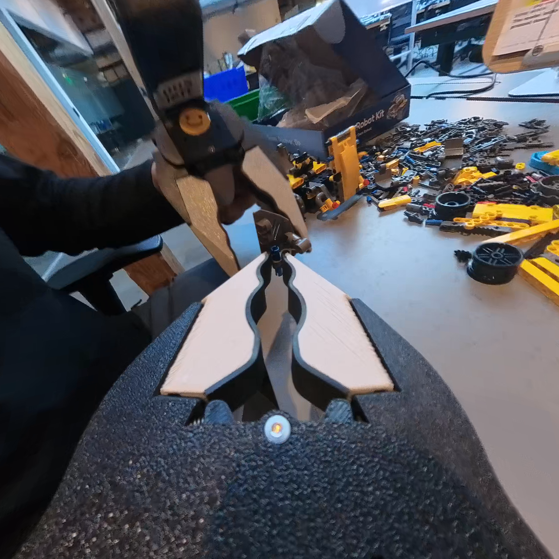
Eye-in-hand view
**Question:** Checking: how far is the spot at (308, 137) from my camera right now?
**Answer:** 461 millimeters

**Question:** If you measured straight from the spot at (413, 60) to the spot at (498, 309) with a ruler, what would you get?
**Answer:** 5110 millimeters

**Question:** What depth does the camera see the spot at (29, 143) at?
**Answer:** 755 millimeters

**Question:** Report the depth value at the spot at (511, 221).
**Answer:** 219 millimeters

